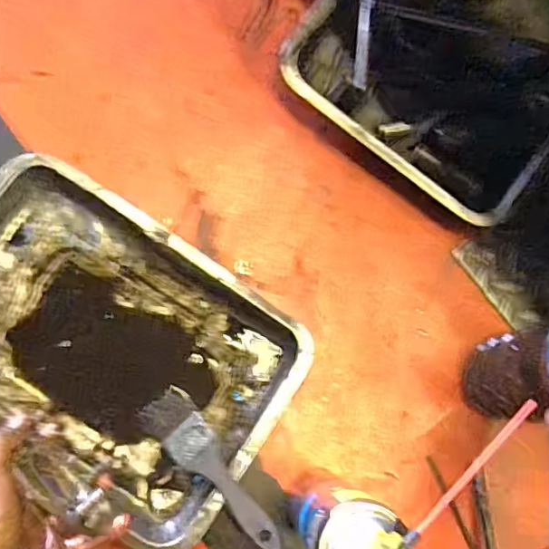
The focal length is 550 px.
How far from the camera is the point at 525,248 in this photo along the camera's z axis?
592mm

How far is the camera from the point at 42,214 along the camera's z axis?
0.572 meters

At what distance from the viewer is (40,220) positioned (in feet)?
1.876

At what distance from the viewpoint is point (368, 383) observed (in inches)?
22.66

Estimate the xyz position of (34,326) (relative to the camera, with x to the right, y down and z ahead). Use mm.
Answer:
(-241, 54, 563)

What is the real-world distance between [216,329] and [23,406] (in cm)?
20.2

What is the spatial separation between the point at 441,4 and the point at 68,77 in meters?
0.431

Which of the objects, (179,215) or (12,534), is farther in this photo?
(179,215)

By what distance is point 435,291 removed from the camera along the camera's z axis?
60.4 centimetres

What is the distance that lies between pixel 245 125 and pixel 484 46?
29.1cm

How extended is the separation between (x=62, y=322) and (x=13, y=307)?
4.9 cm

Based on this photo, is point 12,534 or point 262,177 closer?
point 12,534

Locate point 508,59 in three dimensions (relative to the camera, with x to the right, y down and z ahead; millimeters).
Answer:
(266, -242, 641)

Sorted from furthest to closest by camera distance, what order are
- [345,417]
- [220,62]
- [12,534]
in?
[220,62] → [345,417] → [12,534]

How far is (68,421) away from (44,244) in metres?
0.180

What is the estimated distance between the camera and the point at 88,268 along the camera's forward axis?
575mm

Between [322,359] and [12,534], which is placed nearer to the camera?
[12,534]

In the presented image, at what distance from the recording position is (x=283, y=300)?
58.1 centimetres

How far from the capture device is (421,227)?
61.8cm

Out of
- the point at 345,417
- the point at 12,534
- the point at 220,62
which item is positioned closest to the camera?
the point at 12,534

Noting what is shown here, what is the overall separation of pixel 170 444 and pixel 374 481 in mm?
212

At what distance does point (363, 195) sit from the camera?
616mm

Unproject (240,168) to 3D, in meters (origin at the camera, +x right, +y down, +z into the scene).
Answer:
(-0.036, -0.114, 0.615)
